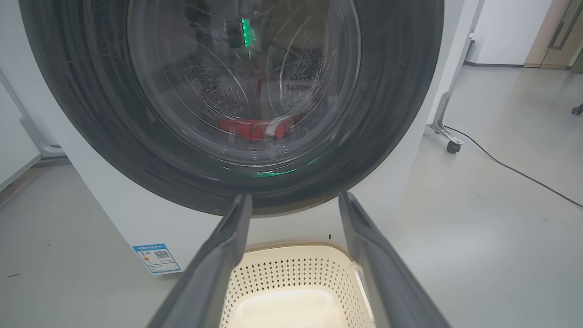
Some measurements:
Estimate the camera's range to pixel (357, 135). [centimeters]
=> Depth: 32.9 centimeters.
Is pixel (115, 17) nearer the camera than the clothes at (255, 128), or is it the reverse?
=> The closer one is pixel (115, 17).
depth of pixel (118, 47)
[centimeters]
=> About 24.4 centimeters from the camera.
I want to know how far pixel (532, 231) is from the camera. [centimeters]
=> It's roughly 75.4 centimeters from the lens.
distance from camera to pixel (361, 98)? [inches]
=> The depth is 12.2 inches.
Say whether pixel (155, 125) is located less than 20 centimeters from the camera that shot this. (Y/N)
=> N
